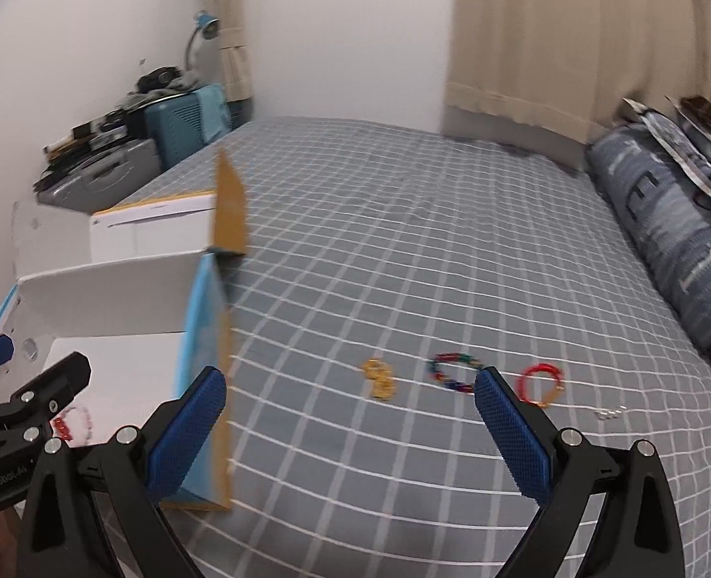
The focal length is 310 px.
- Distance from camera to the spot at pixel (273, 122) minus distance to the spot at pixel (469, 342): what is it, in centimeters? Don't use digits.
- Seventy-five centimetres.
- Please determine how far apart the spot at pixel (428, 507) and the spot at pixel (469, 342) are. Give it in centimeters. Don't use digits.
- Twenty-one centimetres.
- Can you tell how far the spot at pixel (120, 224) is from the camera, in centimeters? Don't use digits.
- Forty-six centimetres.
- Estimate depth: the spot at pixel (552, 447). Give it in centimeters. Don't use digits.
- Six centimetres.
